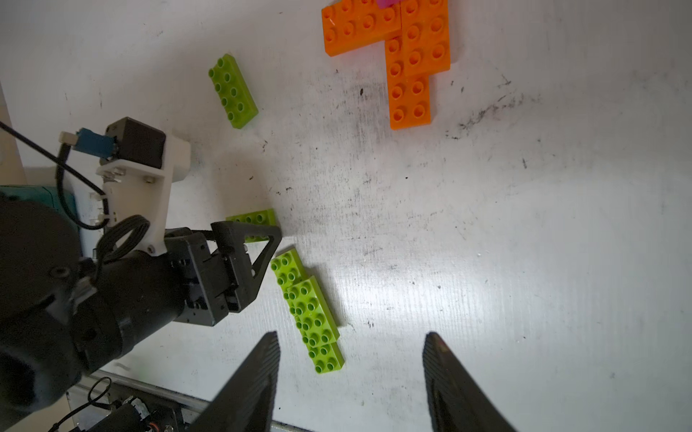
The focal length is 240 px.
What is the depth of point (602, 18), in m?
0.155
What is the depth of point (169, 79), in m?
0.294
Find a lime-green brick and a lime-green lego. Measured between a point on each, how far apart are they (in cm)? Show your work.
Lime-green brick: pixel (287, 264), depth ≈ 25.1 cm
Lime-green lego: pixel (224, 74), depth ≈ 24.8 cm
Offset across the image ≈ 19.4 cm
Depth offset = 25.1 − 24.8 = 0.3 cm
Total distance = √(offset across the image² + depth offset²) = √(19.4² + 0.3²) = 19.4 cm
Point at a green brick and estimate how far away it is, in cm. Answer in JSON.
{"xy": [328, 359], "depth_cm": 25.4}
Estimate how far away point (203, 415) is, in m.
0.064
